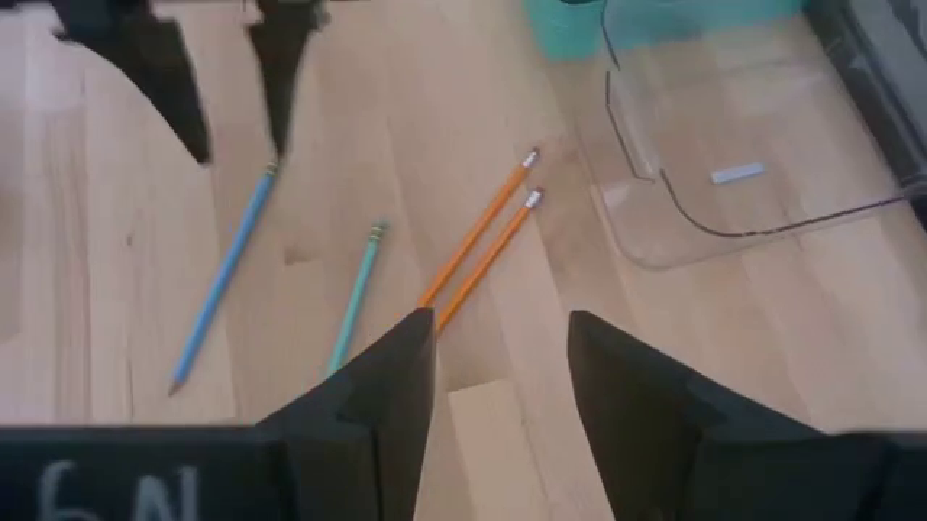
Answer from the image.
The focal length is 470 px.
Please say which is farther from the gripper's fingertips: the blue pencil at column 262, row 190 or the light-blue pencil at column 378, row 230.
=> blue pencil
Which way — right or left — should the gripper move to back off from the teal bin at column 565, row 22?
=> left
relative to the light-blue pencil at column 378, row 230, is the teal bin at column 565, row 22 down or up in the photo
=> up
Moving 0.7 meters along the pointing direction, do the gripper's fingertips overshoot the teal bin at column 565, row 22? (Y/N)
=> Y
